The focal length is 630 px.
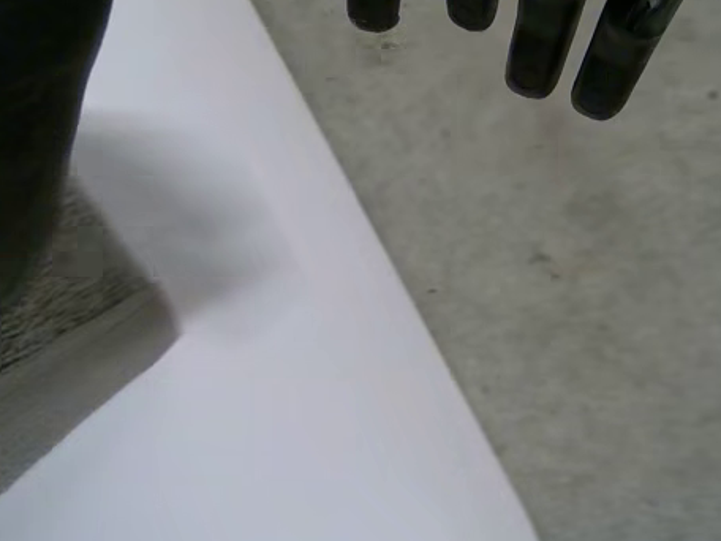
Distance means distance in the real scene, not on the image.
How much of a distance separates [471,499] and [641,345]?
0.587ft

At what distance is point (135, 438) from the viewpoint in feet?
0.596

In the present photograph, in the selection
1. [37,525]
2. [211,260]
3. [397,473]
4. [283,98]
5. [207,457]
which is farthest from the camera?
[283,98]

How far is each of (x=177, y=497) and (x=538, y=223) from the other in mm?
363

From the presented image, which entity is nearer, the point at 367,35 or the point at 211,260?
the point at 211,260

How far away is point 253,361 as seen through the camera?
0.259 meters

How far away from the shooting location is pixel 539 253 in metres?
0.485

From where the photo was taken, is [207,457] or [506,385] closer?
[207,457]

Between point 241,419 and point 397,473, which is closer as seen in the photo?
point 241,419

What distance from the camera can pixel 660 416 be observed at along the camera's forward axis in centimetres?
49.5

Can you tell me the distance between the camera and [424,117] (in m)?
0.479

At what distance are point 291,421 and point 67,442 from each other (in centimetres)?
11.6

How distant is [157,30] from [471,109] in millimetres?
243

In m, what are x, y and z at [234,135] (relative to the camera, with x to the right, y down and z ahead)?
(-0.071, -0.076, 0.347)

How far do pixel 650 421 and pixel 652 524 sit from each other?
92 millimetres

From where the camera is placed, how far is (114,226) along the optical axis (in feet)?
0.713

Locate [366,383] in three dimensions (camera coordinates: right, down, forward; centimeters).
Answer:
(0.3, 6.4, 35.6)

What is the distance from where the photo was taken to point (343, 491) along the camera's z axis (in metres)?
0.278

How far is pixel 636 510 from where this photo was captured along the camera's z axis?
519mm

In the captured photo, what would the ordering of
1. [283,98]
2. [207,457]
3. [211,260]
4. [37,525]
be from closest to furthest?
[37,525] → [207,457] → [211,260] → [283,98]

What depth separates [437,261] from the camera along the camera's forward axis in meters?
0.505

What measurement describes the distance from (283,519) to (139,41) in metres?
0.226

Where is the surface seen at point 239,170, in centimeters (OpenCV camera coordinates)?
(-6.5, -5.4, 33.3)
